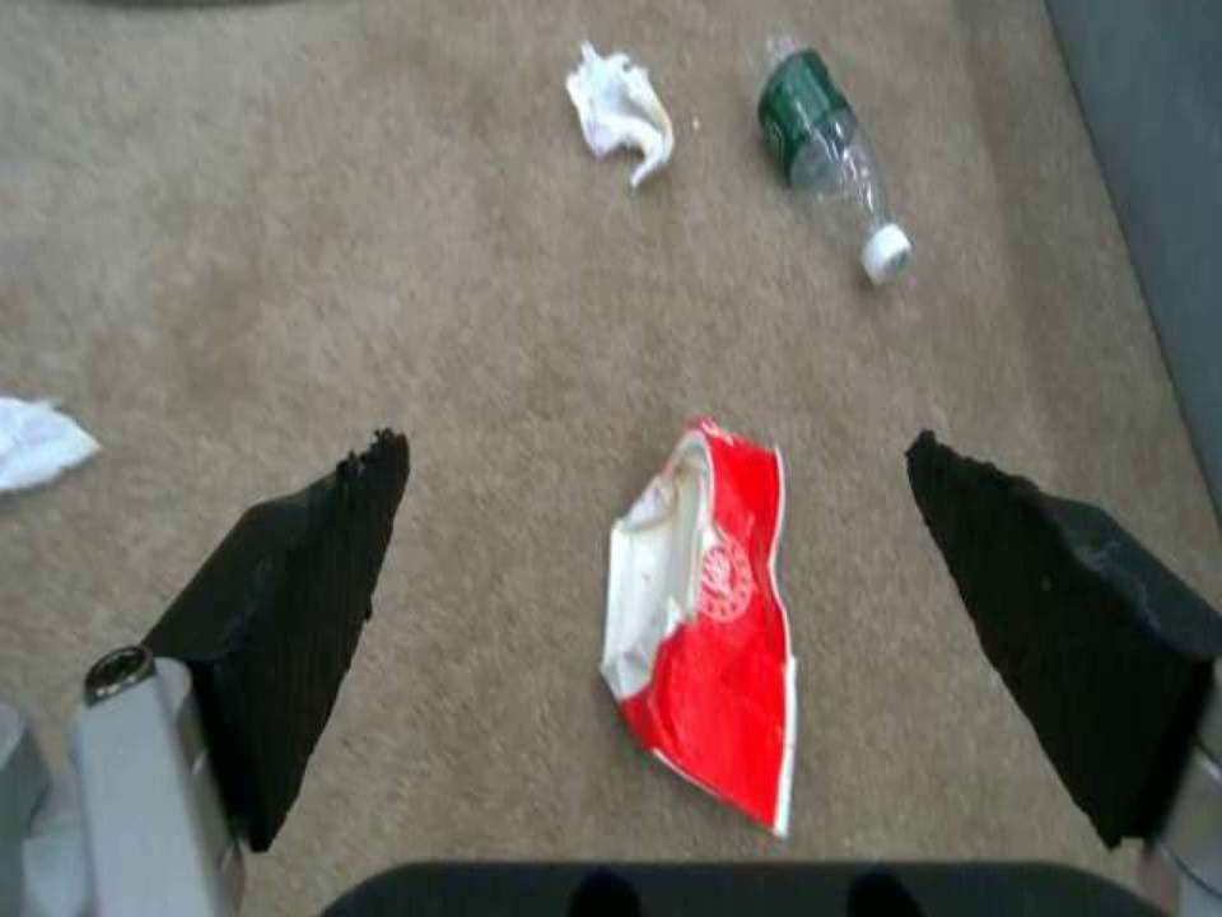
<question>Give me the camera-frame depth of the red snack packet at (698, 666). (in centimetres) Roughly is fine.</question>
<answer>About 29 cm.</answer>
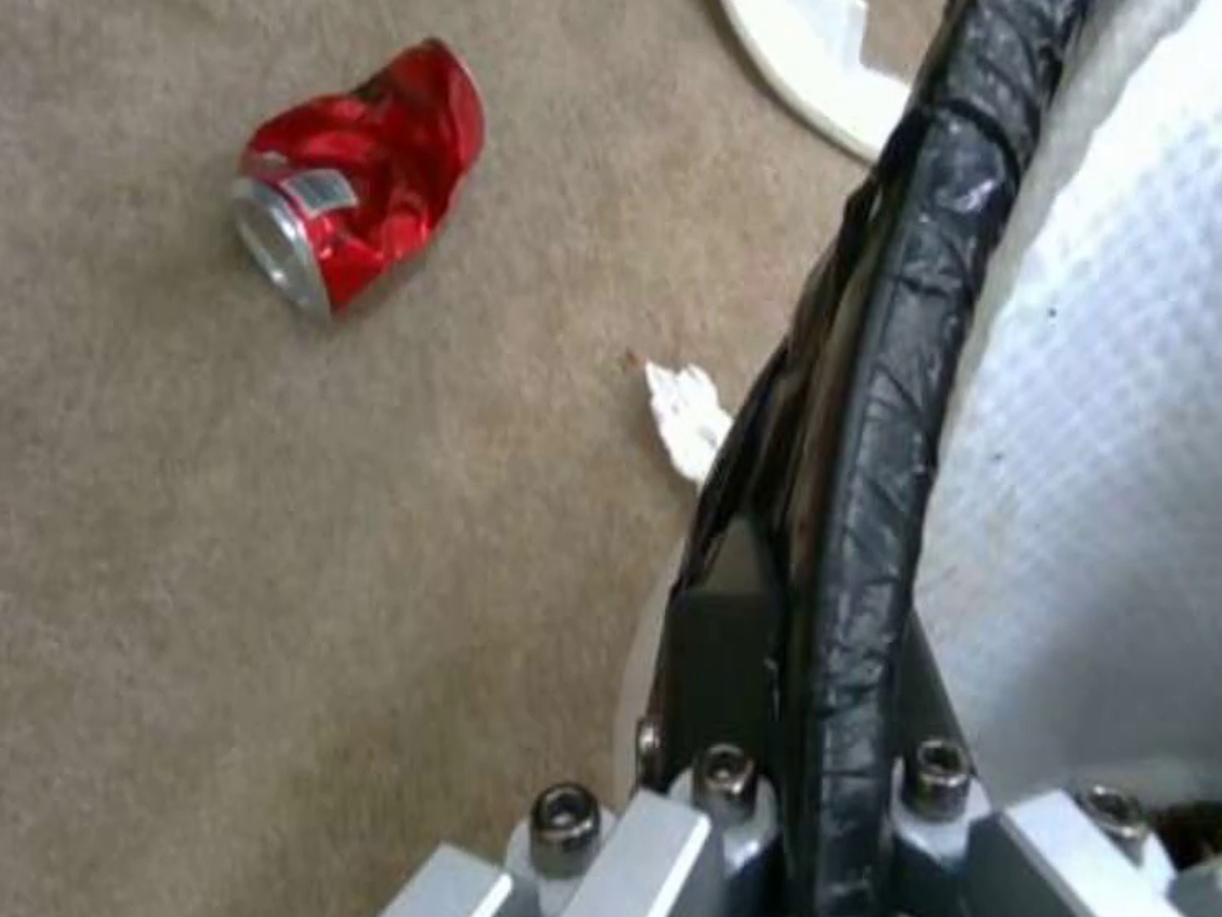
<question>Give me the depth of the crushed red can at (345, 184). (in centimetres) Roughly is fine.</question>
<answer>About 36 cm.</answer>
